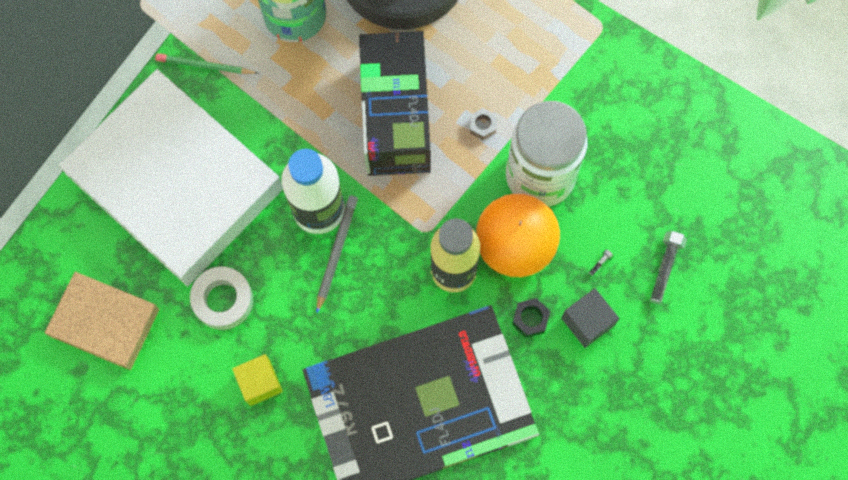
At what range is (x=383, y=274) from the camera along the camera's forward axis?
1264mm

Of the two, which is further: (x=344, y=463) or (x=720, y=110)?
(x=720, y=110)

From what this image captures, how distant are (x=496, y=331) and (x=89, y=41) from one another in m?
1.010

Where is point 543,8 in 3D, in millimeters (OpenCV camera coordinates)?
(122, -237, 1335)

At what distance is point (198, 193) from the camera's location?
124.7 cm

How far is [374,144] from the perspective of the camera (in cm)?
122.3

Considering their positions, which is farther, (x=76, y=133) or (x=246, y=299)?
(x=76, y=133)

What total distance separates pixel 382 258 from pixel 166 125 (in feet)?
0.806

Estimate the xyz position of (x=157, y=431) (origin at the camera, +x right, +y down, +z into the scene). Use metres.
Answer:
(-0.250, 0.180, 1.226)

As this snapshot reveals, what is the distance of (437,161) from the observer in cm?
129.3

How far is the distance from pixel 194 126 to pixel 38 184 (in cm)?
88.4

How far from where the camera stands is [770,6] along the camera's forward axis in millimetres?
1016

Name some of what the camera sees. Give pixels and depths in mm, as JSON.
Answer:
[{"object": "bottle", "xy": [454, 255], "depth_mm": 1154}]

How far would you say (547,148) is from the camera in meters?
1.166

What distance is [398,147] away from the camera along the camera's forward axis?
1.222 metres

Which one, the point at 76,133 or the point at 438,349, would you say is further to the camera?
the point at 76,133

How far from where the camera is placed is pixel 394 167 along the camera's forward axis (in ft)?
4.155

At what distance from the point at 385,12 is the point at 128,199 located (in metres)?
0.312
